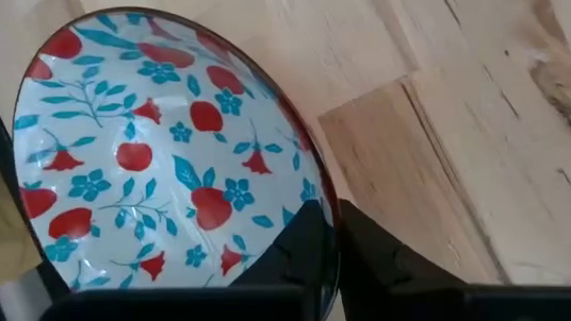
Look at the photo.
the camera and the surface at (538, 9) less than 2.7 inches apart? no
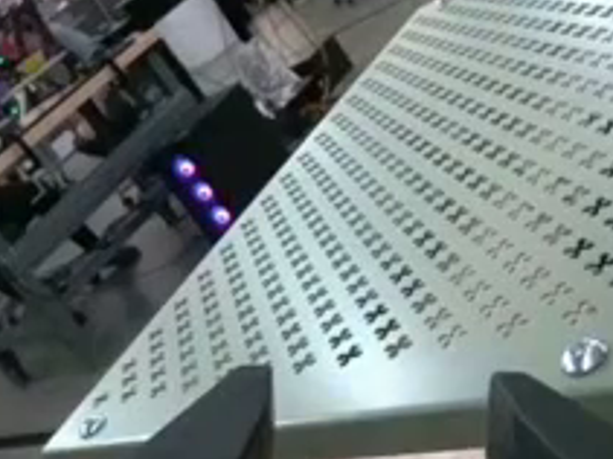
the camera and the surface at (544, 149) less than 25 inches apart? yes
